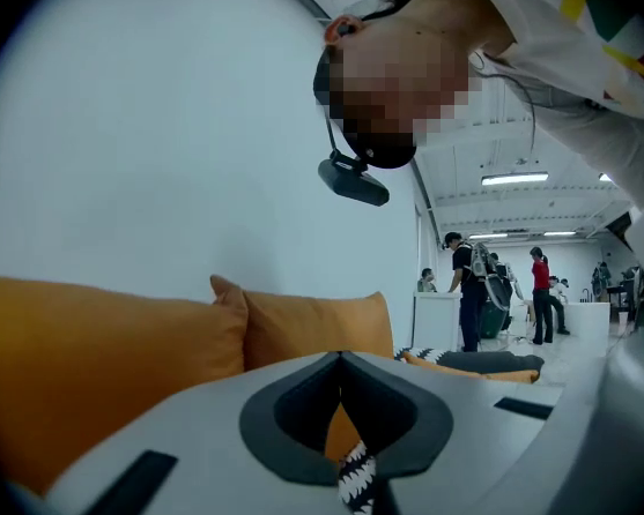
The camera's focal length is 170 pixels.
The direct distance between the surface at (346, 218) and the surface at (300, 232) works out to 29 centimeters.
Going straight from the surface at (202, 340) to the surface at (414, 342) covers 204 centimeters.
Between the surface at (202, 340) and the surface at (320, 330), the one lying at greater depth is the surface at (320, 330).
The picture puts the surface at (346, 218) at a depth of 73 centimeters.
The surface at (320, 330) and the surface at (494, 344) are 331 centimeters apart.
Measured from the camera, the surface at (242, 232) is 38 centimeters away.
